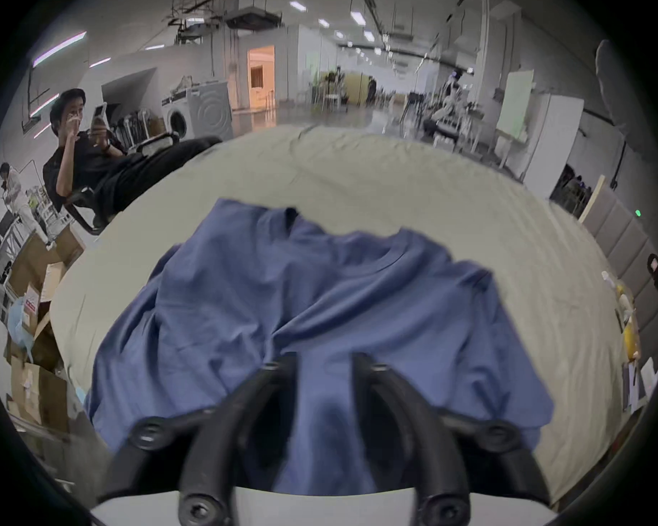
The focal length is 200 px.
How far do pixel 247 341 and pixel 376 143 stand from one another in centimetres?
67.9

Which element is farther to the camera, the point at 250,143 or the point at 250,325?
the point at 250,143

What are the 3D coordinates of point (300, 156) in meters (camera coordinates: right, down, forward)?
(-0.070, -0.262, 0.457)

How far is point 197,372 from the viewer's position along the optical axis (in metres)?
0.135

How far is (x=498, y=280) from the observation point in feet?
0.726

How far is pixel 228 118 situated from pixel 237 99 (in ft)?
17.001

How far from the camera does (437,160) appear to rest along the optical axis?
55.3 centimetres

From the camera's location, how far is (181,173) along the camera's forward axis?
42.0cm

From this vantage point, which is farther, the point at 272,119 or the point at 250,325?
the point at 272,119

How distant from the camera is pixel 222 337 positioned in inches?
6.33

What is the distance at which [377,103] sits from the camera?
16.804ft

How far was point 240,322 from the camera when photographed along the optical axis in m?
0.173

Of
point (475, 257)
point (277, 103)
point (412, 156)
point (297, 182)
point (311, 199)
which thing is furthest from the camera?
point (277, 103)

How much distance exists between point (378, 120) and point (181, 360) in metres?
5.189

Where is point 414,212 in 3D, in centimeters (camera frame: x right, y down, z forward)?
(14.0, -8.2, 31.0)

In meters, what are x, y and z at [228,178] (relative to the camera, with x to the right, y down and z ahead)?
(-0.210, -0.179, 0.374)

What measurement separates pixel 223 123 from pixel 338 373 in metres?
2.554

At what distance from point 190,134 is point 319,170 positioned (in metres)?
2.020

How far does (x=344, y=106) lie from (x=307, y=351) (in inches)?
244.05

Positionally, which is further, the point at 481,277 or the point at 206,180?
the point at 206,180

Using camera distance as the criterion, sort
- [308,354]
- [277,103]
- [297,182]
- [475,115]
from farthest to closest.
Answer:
[277,103] → [475,115] → [297,182] → [308,354]

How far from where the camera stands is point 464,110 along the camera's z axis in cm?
249.6

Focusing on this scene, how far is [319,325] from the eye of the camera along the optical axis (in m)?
0.169
